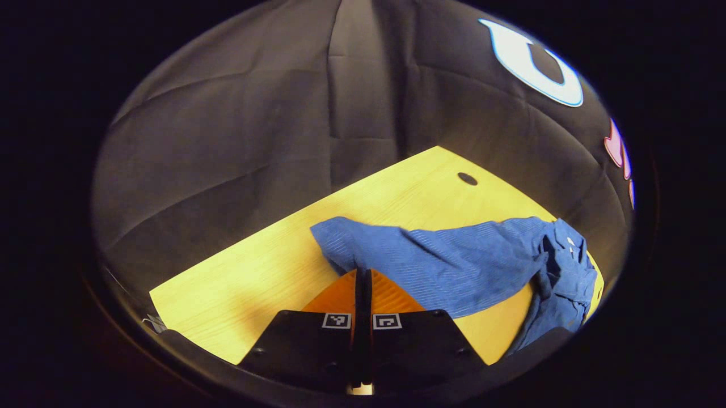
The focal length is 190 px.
camera depth of the blue garment at (454, 260): 19 cm.
the spot at (447, 161) → the blue garment at (454, 260) length: 34 cm.
deeper object, the spot at (392, 333) vs the spot at (289, 101): The spot at (289, 101).
